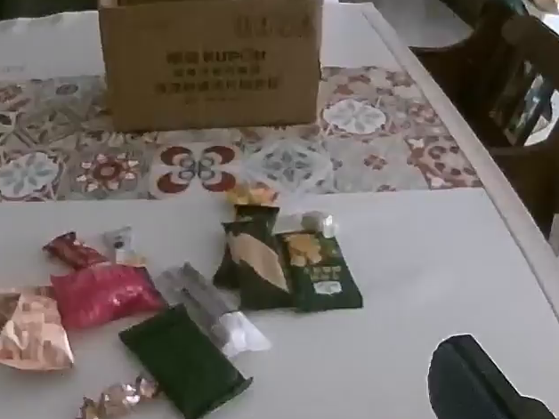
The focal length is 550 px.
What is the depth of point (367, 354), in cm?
35.2
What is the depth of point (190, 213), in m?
0.490
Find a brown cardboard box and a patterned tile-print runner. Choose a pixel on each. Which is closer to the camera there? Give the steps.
Brown cardboard box: pixel (198, 45), depth ≈ 54.6 cm
Patterned tile-print runner: pixel (20, 138), depth ≈ 61.6 cm
Compare the depths: 54.6 < 61.6
Closer to the camera: brown cardboard box
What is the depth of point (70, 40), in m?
0.873
